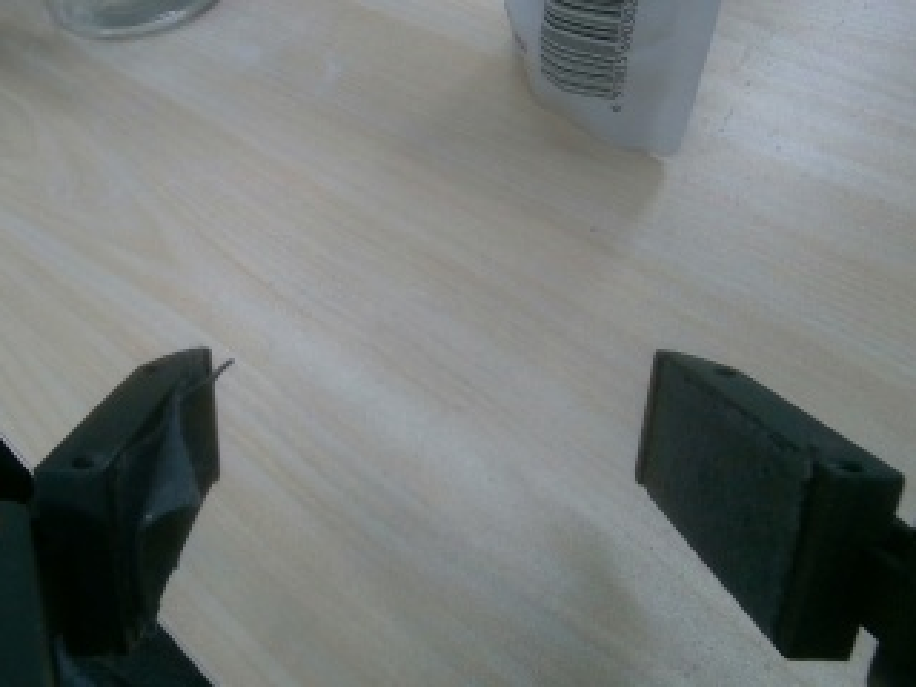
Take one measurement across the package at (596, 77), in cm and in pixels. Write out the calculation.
Real size ~ 4.9 cm
Opposite edges: (528, 77), (699, 77)
Size in the image = 699 - 528 = 171 px
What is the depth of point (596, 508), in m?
0.12
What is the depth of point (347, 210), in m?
0.18
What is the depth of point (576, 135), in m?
0.19
